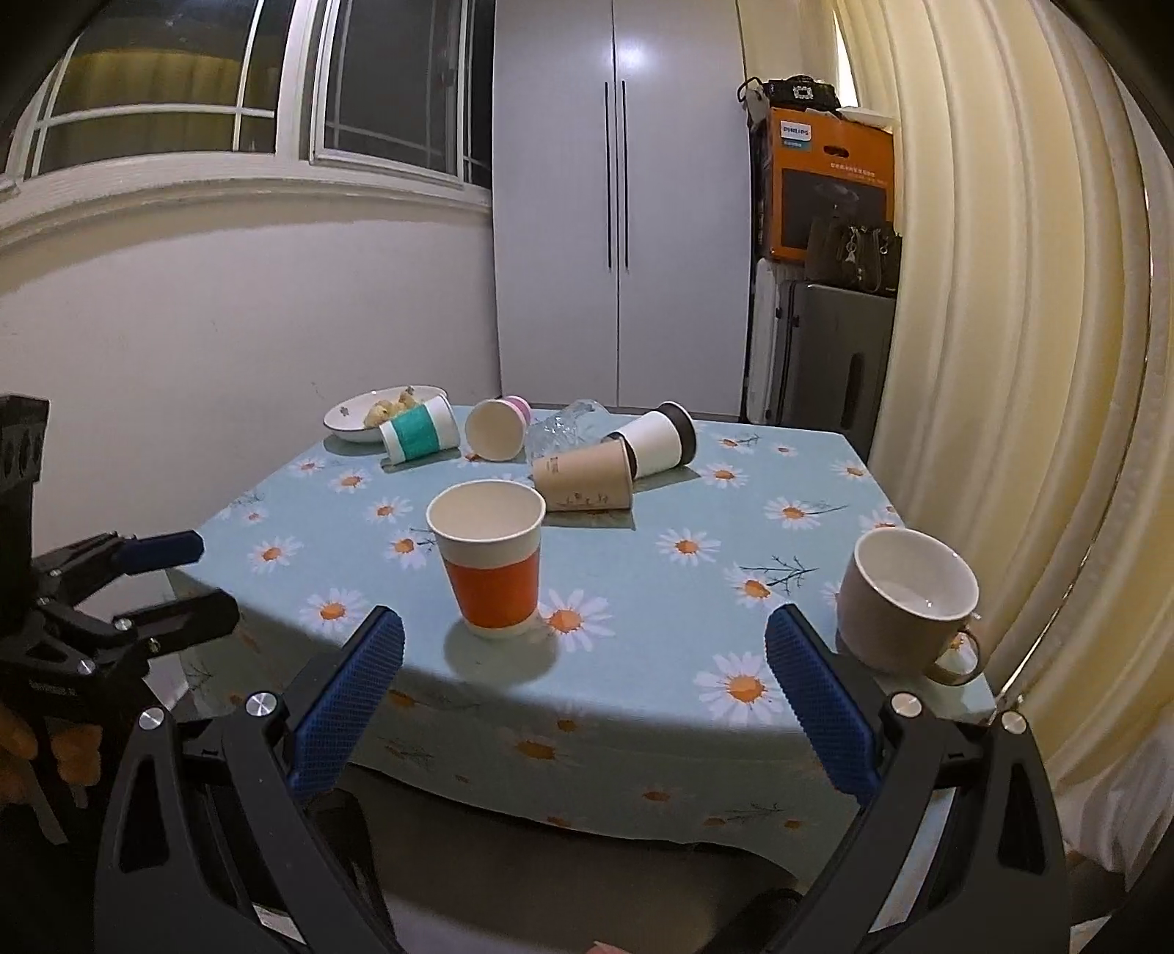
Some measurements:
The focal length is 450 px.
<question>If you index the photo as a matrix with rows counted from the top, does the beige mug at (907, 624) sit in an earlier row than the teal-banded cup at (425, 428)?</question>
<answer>No.</answer>
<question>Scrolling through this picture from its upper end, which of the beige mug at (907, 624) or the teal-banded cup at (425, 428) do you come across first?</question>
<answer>The teal-banded cup.</answer>
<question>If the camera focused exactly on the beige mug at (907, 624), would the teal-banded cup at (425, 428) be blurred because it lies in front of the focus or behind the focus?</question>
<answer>Behind the focus.</answer>
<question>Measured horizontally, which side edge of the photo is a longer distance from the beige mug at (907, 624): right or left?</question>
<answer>Left.</answer>
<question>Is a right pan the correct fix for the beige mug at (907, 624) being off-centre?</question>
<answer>Yes.</answer>
